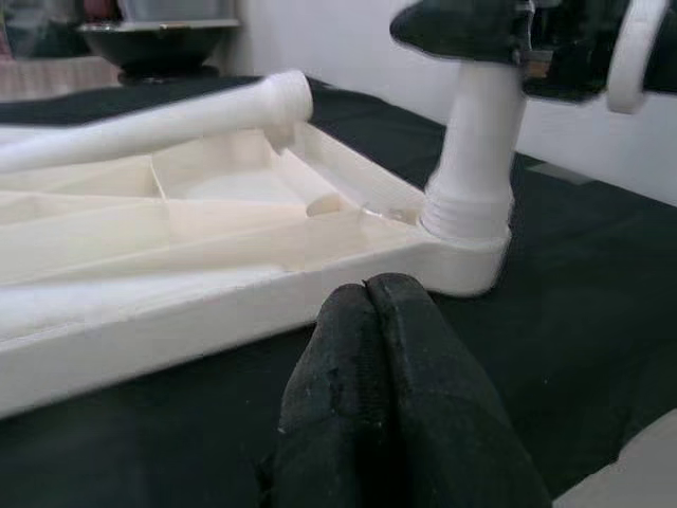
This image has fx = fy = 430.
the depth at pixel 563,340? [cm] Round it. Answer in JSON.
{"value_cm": 26}
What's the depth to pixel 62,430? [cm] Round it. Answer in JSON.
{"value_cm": 19}
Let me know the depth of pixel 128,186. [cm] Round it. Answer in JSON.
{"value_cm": 37}
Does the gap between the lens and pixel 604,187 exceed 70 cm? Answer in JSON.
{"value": false}
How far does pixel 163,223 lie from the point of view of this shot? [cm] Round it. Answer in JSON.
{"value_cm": 29}
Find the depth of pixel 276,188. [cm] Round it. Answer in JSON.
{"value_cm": 42}
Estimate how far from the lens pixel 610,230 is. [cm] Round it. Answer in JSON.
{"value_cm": 38}
